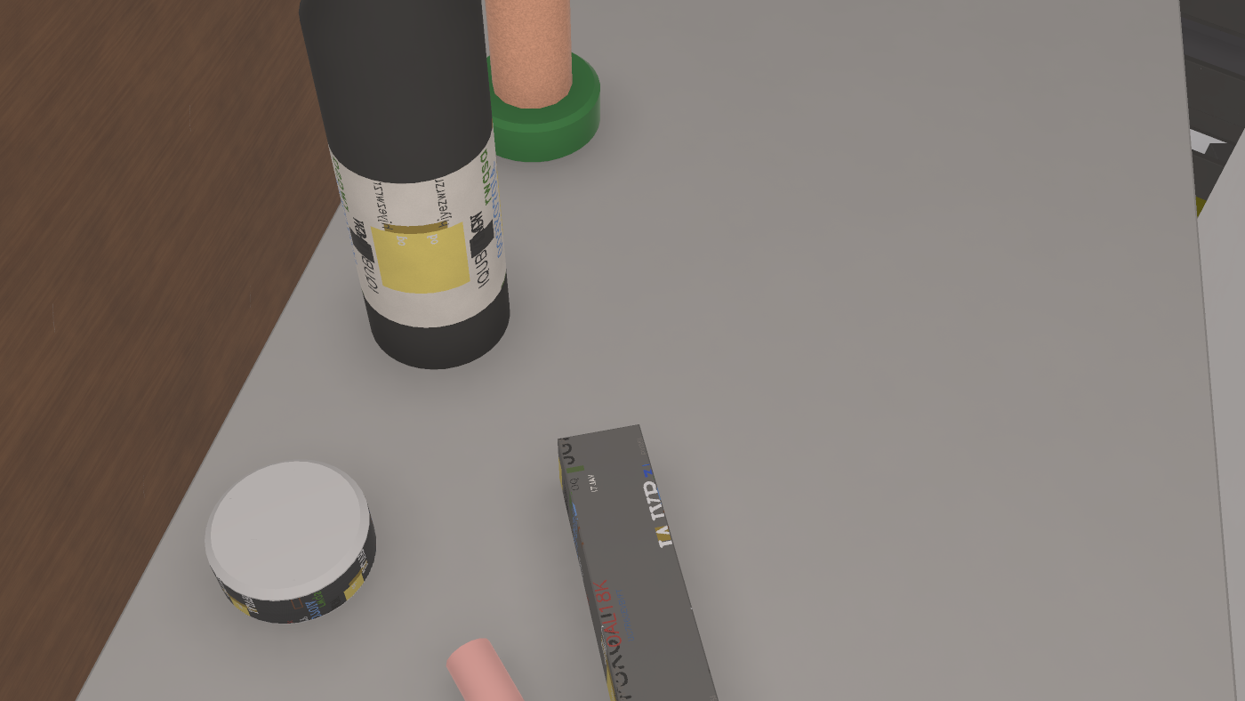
Which of the spot at (502, 132) or the can located at (291, 541) is the shorter distance from the camera? Comparing how far the spot at (502, 132) and the can located at (291, 541) are from the camera, the nearer is the can located at (291, 541).
Which is nearer to the camera, would you say: the spot at (574, 92) or the spot at (916, 625)? Between the spot at (574, 92) and the spot at (916, 625), the one closer to the camera is the spot at (916, 625).
The spot at (573, 5) is how far from the camera? In this image, the depth of the spot at (573, 5) is roughly 988 mm.
What distance separates the spot at (511, 45) from the camera? In this image, the depth of the spot at (511, 45) is roughly 817 mm.
How far away does the spot at (478, 336) sit from the point where this was shot? From the viewpoint of this photo, the spot at (478, 336) is 749 mm away.
Distance of the spot at (323, 595) from the lens? The spot at (323, 595) sits 635 mm from the camera.
